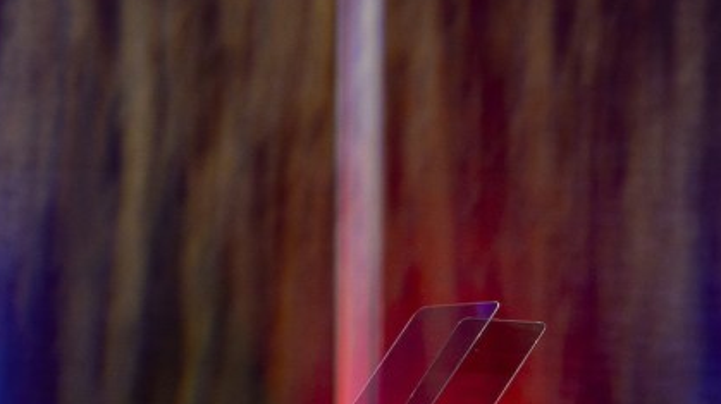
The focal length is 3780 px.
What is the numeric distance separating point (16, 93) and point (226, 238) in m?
1.13

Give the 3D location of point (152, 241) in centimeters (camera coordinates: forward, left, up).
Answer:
(1673, 92, -18)

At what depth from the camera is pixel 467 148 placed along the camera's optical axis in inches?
659

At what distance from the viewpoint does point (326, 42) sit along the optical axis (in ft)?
55.1

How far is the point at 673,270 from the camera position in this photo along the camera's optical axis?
16677mm

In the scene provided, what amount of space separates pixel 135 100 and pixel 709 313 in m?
2.71

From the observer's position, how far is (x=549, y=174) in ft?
54.9

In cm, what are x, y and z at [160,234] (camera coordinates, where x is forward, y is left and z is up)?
(1673, 88, -14)

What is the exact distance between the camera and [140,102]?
16.8m

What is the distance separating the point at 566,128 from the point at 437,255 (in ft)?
2.63

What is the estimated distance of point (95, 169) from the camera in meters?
16.7

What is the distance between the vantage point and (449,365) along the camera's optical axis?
9.97 meters

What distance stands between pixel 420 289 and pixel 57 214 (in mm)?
1642

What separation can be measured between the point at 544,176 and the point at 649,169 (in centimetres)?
46

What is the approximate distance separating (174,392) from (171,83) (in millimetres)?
1374

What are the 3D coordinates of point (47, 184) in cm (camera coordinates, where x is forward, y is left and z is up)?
(1673, 139, 8)

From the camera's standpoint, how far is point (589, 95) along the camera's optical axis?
1674cm

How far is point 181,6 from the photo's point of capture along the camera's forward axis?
16.8 m
